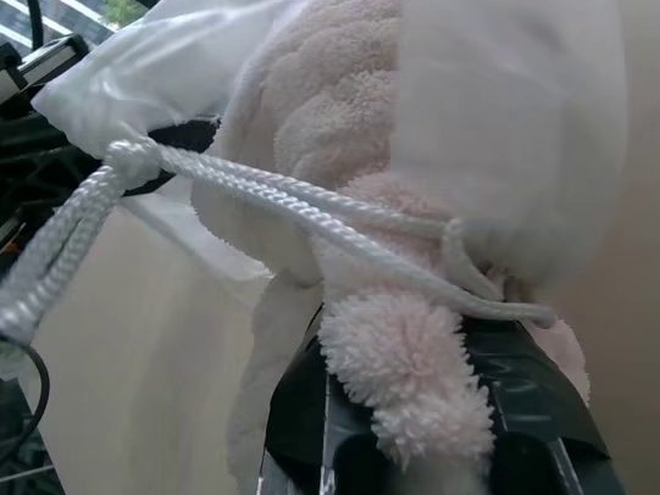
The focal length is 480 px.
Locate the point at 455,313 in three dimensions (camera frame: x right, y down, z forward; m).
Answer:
(0.016, 0.009, 0.062)

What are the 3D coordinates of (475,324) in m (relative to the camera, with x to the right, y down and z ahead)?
(0.019, 0.010, 0.064)

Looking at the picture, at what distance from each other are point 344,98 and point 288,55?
0.019m

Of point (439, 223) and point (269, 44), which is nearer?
point (439, 223)

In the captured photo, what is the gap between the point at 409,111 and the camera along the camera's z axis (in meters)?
0.076

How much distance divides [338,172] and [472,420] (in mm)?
41

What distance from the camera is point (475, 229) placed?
0.224 ft

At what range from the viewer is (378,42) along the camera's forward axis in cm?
8.1

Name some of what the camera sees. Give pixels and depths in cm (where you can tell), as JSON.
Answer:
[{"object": "cord", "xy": [267, 194]}, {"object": "towel", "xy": [406, 365], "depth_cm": 5.7}]

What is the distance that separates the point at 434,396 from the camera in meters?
0.057

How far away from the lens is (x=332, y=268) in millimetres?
66

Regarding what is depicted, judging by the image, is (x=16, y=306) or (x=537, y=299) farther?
(x=16, y=306)

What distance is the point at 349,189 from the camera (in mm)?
73

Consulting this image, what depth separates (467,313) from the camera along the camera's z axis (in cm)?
6.3

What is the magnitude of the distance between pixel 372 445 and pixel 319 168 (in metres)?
0.043

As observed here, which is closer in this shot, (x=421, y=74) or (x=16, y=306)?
(x=421, y=74)

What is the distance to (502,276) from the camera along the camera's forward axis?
0.072 meters

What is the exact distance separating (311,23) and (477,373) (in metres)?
0.070
